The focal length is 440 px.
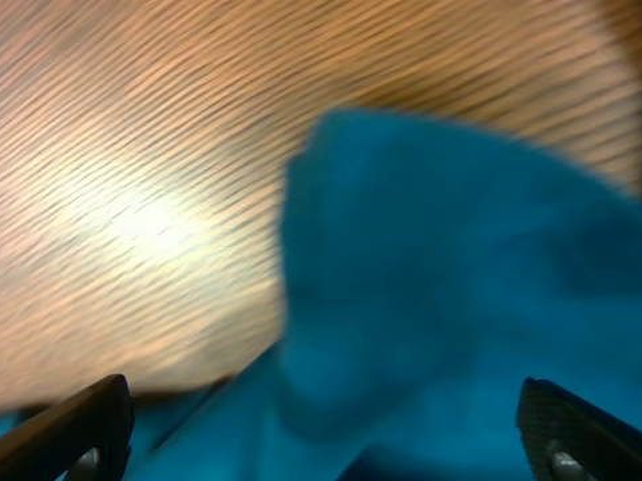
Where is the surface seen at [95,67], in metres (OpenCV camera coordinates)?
(-0.065, -0.050, 0.126)

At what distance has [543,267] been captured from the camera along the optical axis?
108 mm

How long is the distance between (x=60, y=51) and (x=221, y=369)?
0.359 feet

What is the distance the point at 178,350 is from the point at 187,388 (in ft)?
0.05

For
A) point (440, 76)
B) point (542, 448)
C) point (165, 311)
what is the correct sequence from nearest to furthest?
point (542, 448) < point (440, 76) < point (165, 311)

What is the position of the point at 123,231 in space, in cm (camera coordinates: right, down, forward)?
(-6.3, -0.3, 14.1)

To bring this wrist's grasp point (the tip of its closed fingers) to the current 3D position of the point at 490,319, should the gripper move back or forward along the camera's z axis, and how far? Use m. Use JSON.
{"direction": "forward", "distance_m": 0.022}

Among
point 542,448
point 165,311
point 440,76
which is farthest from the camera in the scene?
point 165,311

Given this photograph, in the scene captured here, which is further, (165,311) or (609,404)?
(165,311)

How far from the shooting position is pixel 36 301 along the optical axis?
0.522ft

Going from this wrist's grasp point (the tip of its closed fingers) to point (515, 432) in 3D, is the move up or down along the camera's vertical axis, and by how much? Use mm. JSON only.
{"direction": "down", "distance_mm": 22}

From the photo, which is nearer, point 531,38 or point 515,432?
point 531,38

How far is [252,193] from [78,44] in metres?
0.07

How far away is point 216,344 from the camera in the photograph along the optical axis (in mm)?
145

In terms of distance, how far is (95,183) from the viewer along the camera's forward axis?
13.8 centimetres

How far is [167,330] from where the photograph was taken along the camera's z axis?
148mm

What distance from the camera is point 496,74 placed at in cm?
10.2

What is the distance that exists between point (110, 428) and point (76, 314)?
0.08 metres

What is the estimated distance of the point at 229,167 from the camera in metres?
0.12

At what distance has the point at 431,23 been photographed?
0.335ft

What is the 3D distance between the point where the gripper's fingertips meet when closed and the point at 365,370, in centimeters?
3.0

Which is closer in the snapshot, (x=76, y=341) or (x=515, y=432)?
(x=515, y=432)

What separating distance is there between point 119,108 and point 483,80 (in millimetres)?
102

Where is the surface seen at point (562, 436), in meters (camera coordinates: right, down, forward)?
(0.044, 0.036, 0.077)

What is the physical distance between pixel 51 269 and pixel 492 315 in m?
0.15

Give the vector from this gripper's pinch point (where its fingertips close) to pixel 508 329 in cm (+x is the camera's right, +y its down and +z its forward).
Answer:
(4.8, -1.0, 2.1)

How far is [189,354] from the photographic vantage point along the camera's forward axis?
0.489 feet
